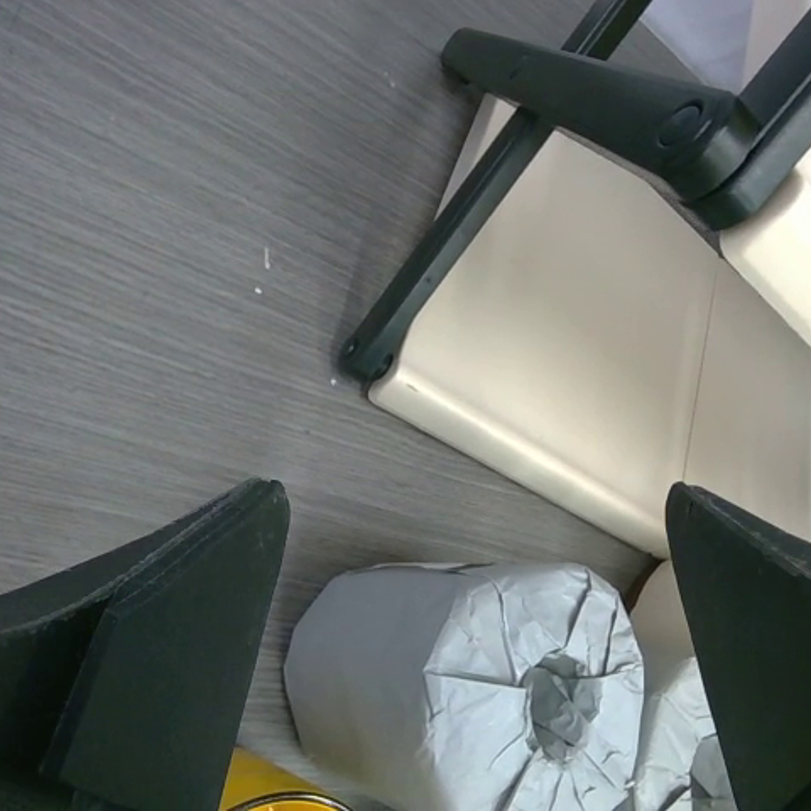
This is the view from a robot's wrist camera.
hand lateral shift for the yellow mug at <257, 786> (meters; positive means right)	-0.07
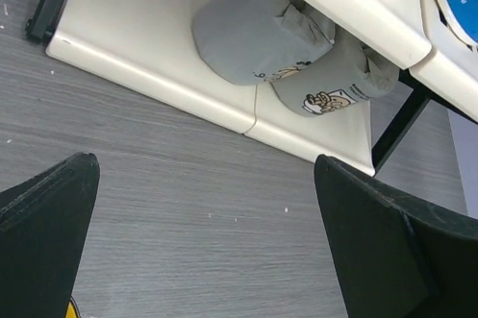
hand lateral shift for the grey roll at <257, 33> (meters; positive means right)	0.04
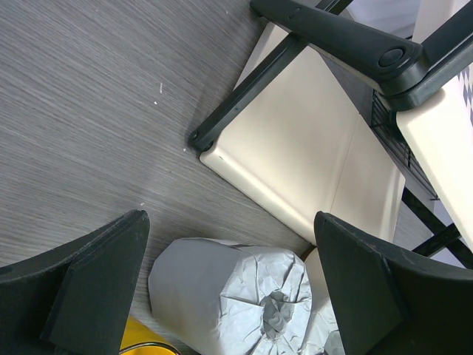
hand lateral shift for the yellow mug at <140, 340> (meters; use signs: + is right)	-0.06
